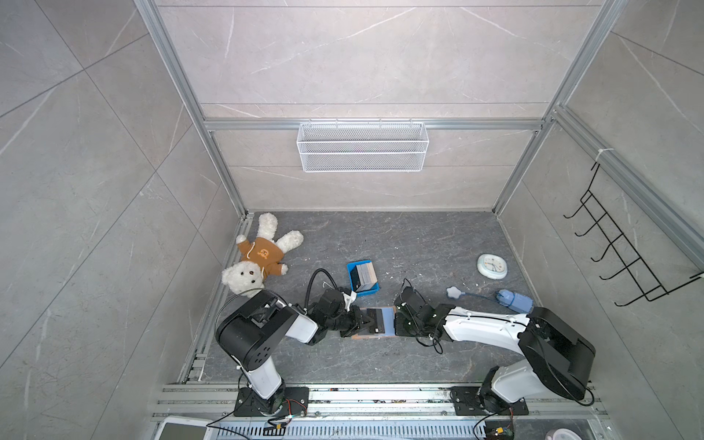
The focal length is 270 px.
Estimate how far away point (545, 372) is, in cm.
45.0
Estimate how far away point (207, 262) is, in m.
0.994
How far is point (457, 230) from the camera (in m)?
1.168
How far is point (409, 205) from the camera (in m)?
1.254
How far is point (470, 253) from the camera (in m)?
1.082
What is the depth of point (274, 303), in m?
0.553
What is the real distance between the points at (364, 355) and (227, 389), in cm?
41.0
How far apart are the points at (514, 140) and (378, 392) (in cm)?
99.9
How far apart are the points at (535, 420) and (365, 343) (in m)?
0.502
